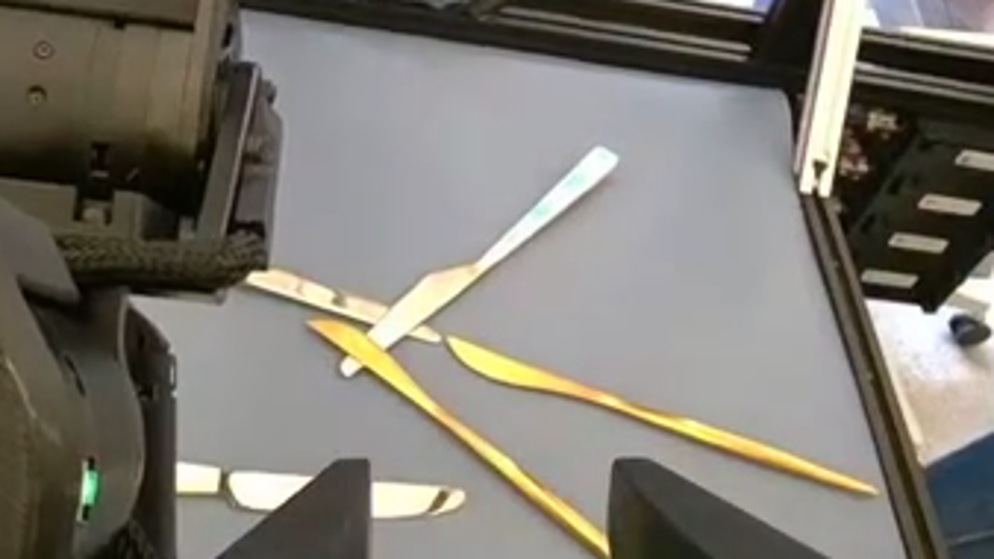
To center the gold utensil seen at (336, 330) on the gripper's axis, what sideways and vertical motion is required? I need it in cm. left 4.3 centimeters, then down 10.7 centimeters
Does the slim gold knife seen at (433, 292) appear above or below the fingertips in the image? above
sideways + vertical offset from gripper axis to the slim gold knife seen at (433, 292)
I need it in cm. right 0.6 centimeters, then down 9.6 centimeters
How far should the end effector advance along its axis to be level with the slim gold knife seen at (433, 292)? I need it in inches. 14.9 inches
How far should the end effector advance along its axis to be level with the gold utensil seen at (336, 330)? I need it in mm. 350 millimeters
